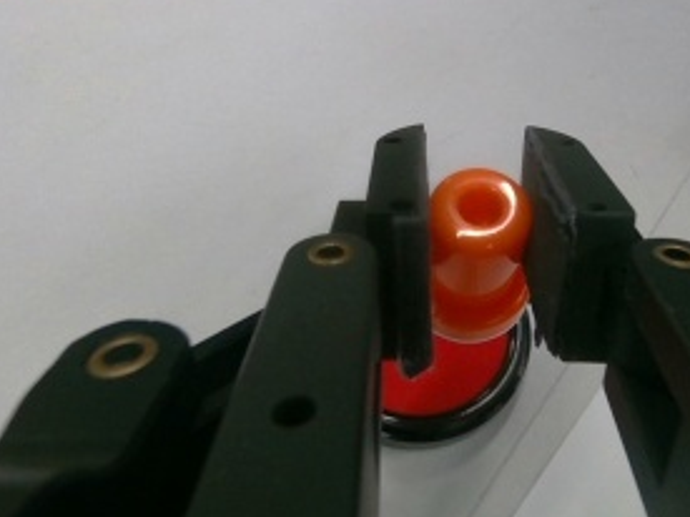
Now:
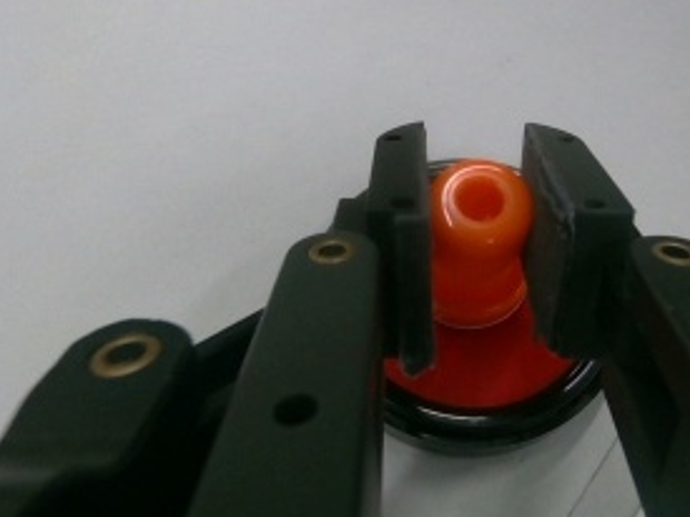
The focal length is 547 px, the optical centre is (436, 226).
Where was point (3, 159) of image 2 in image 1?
[45, 228]
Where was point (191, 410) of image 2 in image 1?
on the gripper
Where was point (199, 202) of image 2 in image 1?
[209, 262]
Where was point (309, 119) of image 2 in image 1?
[293, 191]
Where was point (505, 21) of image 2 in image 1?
[448, 103]
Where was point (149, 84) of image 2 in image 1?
[159, 160]
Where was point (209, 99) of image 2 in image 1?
[210, 174]
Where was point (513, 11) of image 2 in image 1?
[454, 94]
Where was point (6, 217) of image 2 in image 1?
[53, 277]
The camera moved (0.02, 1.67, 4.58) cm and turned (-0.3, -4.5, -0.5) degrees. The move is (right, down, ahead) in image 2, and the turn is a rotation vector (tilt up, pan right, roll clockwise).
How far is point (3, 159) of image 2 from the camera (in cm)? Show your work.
Match in image 1: (45, 228)
Lens distortion: small
Corrected for the turn = (45, 228) rotated by (0.3, 4.5, 0.5) degrees = (107, 222)
Shift in x = 107 - 3 = 104 px
Pixels from centre = 107 - 436 = -329 px
Depth = (focal length * move right - pixels from centre * move ahead) / shift = (547 * 0.02 - (-329) * 4.58) / 104 = (10.94 - (-1506.82)) / 104 = 1517.76 / 104 = 14.6 cm
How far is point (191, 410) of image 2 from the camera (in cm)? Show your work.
Match in image 1: it moves with the camera, so can't triangulate
Depth by eye ~ 6.0 cm
